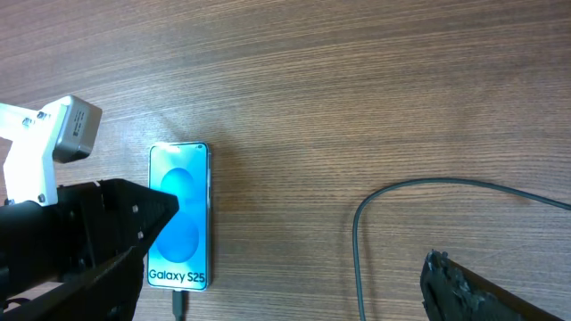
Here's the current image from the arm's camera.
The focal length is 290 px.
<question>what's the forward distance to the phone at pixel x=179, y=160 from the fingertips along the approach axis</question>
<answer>19.7cm</answer>
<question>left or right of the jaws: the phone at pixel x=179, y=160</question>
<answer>left</answer>
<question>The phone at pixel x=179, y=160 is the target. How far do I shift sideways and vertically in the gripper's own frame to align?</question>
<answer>left: 10.7cm; down: 5.3cm</answer>
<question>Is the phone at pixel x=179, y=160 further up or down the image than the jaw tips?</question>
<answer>up</answer>
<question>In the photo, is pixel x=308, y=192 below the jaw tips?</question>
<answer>no</answer>
